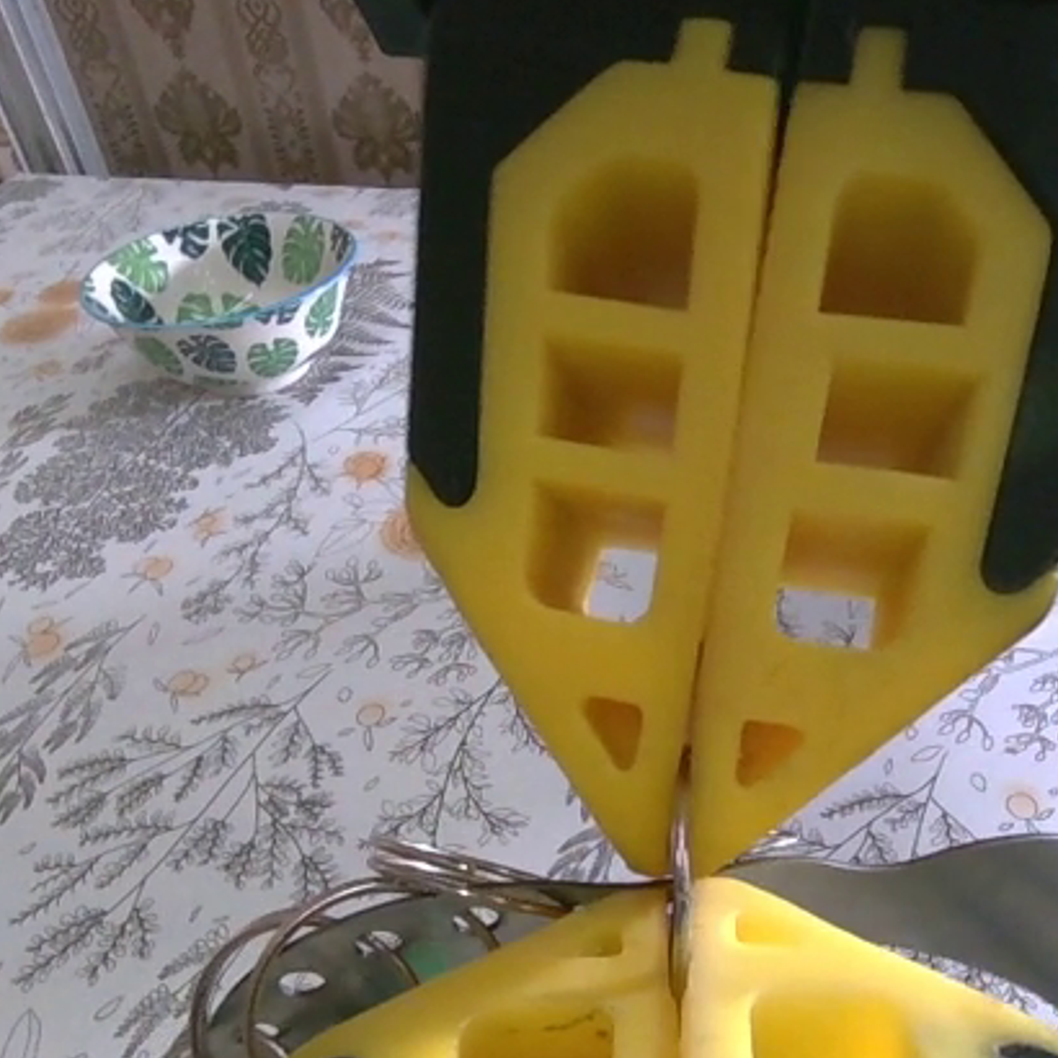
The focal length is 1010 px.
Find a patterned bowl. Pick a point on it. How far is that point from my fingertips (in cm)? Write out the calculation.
Where the fingertips would meet: at (681, 939), depth ≈ 9.4 cm
Patterned bowl: at (236, 272), depth ≈ 50.8 cm
Forward = object depth − fingertip depth = 50.8 − 9.4 = 41.4 cm
Right of the fingertips ≈ -21.8 cm
Down from the fingertips ≈ -18.7 cm
Straight-line distance = √(forward² + right² + down²) = √(41.4² + (-21.8)² + (-18.7)²) = 50.4 cm
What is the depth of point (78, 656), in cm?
34.7
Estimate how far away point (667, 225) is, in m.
0.077
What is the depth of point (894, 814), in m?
0.289
